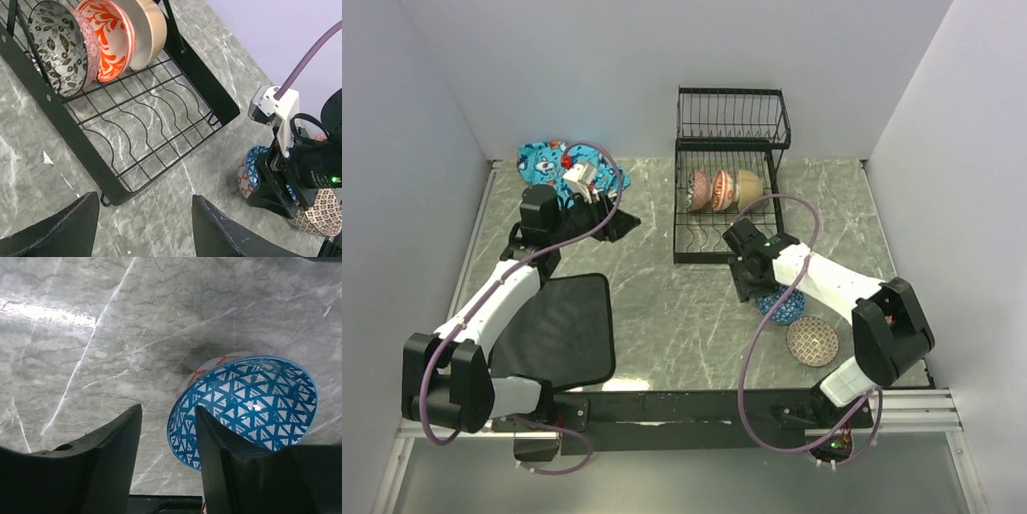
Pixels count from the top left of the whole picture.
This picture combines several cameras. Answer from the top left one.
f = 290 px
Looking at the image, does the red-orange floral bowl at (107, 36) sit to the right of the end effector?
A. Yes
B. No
B
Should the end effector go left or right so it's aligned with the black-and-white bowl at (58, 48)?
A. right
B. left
B
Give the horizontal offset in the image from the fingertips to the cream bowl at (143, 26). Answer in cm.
Left by 1.7 cm.
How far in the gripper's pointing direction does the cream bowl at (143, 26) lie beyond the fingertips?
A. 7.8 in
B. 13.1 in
B
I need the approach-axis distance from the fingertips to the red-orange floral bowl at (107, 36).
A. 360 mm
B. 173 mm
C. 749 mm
A
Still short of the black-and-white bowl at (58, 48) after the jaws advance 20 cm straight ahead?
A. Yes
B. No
A
